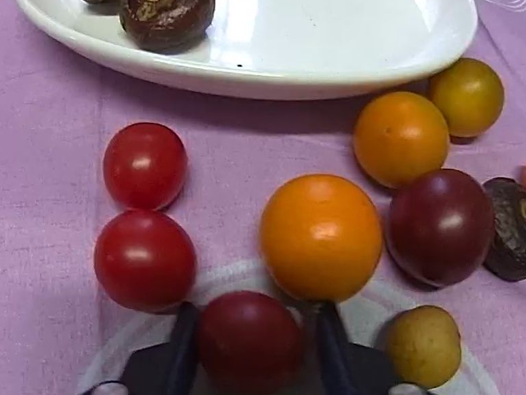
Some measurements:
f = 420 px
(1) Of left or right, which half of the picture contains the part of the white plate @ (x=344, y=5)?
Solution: Right
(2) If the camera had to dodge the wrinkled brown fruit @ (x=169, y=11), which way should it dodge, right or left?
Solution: Right
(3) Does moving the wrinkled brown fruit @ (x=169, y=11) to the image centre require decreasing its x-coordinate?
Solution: No
